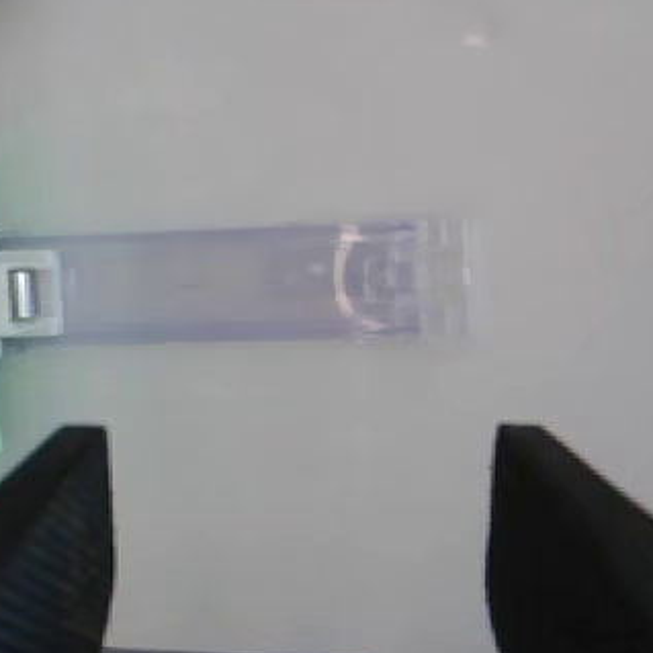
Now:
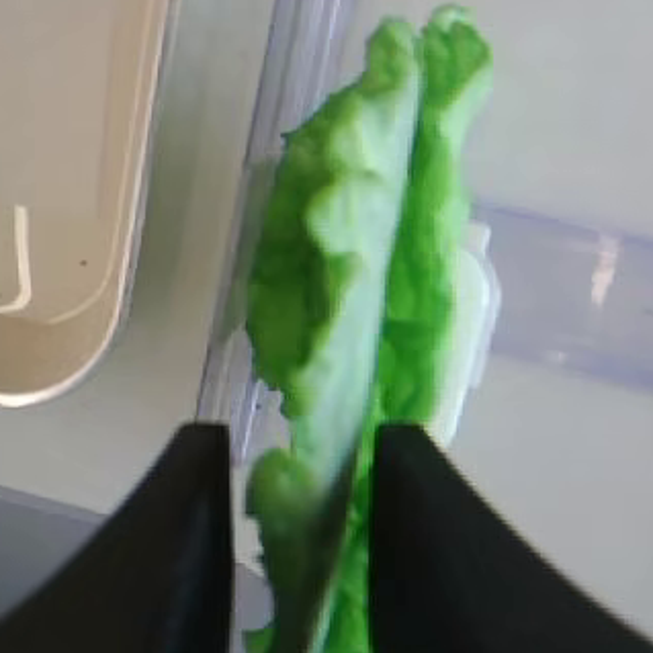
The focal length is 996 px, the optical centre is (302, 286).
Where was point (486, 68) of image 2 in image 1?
out of view
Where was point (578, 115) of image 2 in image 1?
[98, 161]
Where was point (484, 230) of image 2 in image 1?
[56, 253]
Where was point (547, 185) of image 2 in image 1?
[93, 213]
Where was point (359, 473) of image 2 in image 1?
moved
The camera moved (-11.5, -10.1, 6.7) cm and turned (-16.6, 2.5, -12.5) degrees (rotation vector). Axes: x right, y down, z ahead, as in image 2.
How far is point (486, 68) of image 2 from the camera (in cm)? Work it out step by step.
In image 1: out of view, so can't triangulate
Depth ≈ 14.4 cm
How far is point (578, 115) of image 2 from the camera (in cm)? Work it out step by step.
In image 1: (98, 161)
Lens distortion: small
Without the rotation = (98, 161) rotated by (16.6, -2.5, 12.5) degrees = (100, -205)
Parallax in x = 100 − 578 = -478 px
Pixels from centre = 100 − 302 = -202 px
Depth = (focal length × move right − pixels from centre × move ahead) / parallax = (996 × (-11.5) − (-202) × 6.7) / (-478) = (-11454 − (-1353.4)) / (-478) = -10100.6 / (-478) = 21.1 cm
